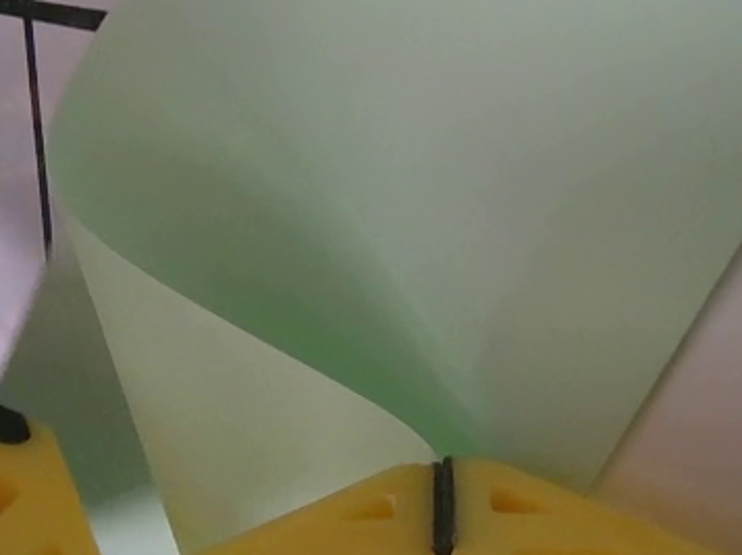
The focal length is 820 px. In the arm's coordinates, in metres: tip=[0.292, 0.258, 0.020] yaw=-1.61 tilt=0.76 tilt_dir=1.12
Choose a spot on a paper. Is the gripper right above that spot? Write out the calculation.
Paper: at (553, 71)
Spot straight below the gripper: (497, 474)
Offset right in the picture ≈ 0.009 m
Offset up in the picture ≈ 0.048 m
Picture right, in the arm's axes = (cos(yaw), sin(yaw)) = (cos(-1.61), sin(-1.61)) = (-0.039, -0.999)
Picture up, in the arm's axes = (-sin(yaw), cos(yaw)) = (0.999, -0.039)
Move = offset right × picture right + offset up × picture up = 0.009 × (-0.039, -0.999) + 0.048 × (0.999, -0.039) = (0.048, -0.011) m
New position = tip + move = (0.292, 0.258) + (0.048, -0.011) = (0.340, 0.247) m
Length of the move = √(0.048² + (-0.011)²) = 0.049 m
Lined up (within 0.02 m)? 0.049 ≥ 0.02, so no
